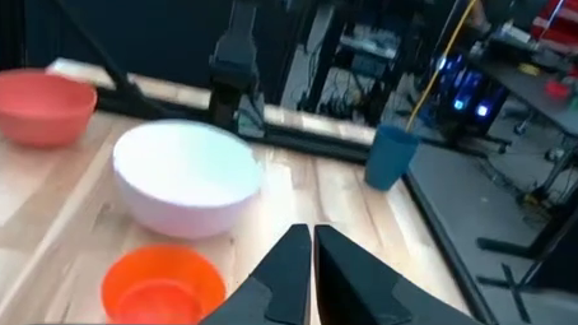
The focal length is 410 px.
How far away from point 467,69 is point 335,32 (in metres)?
1.643

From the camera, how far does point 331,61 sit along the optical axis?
2.816 m

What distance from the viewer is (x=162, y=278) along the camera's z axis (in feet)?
1.479

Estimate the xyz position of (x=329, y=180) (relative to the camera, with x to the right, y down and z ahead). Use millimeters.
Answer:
(70, 32, 740)

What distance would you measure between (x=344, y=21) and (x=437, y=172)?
4.621 ft

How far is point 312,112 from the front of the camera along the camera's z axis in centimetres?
300.5

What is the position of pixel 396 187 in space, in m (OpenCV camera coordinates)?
(0.202, 0.048, 0.787)

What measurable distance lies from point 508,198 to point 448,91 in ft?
3.974

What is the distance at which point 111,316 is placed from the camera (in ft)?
1.248

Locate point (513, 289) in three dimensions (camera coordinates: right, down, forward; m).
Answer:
(1.216, 0.692, 2.269)

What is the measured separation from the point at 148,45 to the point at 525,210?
9.671 ft

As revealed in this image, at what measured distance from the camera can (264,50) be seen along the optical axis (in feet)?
4.562

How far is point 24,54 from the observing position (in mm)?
668

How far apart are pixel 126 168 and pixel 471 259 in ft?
7.757

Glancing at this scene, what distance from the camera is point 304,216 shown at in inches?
24.83

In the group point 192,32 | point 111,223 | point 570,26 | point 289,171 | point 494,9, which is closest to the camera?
point 111,223

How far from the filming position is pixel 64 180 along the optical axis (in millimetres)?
545

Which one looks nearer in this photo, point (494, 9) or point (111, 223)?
point (111, 223)

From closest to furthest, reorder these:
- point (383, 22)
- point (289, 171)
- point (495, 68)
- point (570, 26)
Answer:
point (289, 171)
point (383, 22)
point (495, 68)
point (570, 26)

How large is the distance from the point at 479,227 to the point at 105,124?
2620 mm

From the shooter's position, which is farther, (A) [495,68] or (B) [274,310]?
(A) [495,68]

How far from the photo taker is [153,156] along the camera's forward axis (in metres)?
0.537

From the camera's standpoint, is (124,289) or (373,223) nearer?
(124,289)
